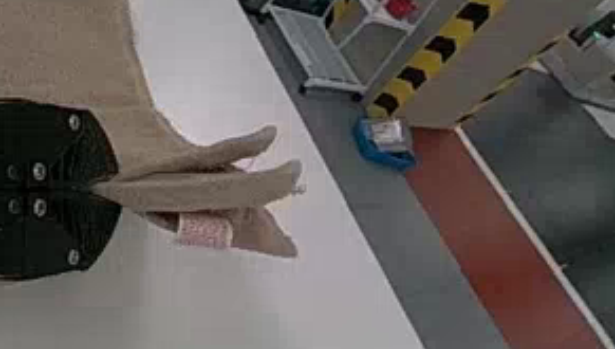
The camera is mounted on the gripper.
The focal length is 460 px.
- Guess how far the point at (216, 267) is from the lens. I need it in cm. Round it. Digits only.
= 35
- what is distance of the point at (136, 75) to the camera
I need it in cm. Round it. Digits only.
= 42
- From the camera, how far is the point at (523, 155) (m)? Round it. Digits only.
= 3.48
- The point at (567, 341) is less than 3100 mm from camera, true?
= yes
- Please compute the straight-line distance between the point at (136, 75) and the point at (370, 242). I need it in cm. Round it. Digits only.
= 151
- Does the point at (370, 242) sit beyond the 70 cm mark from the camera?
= yes
